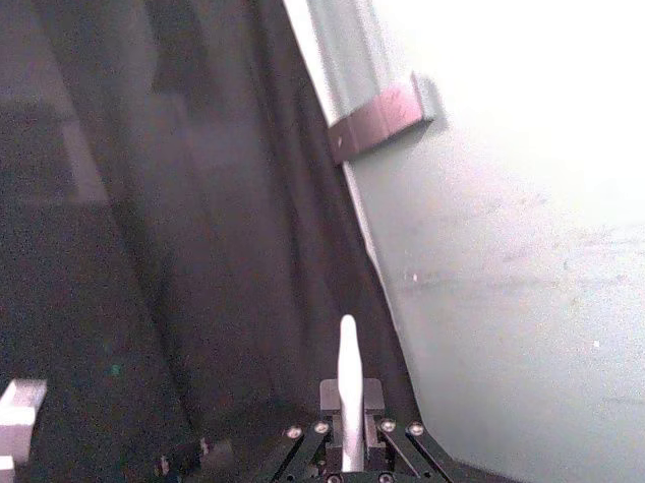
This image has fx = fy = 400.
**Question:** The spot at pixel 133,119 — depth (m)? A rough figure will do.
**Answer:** The depth is 0.79 m.

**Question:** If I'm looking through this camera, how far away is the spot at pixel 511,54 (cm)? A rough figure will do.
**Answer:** 62 cm or so.

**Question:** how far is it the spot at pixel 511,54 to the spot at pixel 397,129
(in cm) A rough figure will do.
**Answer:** Approximately 23 cm.

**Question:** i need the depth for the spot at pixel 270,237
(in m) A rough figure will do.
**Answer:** Around 0.90 m.

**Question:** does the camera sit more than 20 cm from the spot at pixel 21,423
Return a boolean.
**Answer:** True

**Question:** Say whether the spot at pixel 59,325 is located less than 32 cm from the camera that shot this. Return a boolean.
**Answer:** False

